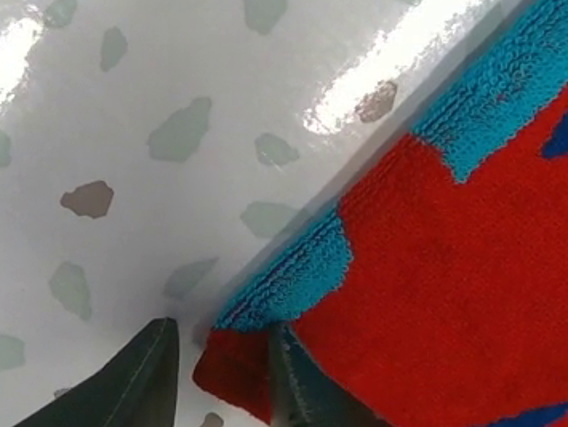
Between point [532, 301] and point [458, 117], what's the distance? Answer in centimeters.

approximately 5.3 centimeters

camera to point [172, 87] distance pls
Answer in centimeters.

approximately 12.8 centimeters

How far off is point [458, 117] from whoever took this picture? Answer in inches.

approximately 5.4 inches

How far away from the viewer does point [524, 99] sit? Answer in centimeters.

approximately 13.8 centimeters

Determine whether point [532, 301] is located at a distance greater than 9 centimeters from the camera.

yes

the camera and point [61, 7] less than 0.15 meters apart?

yes

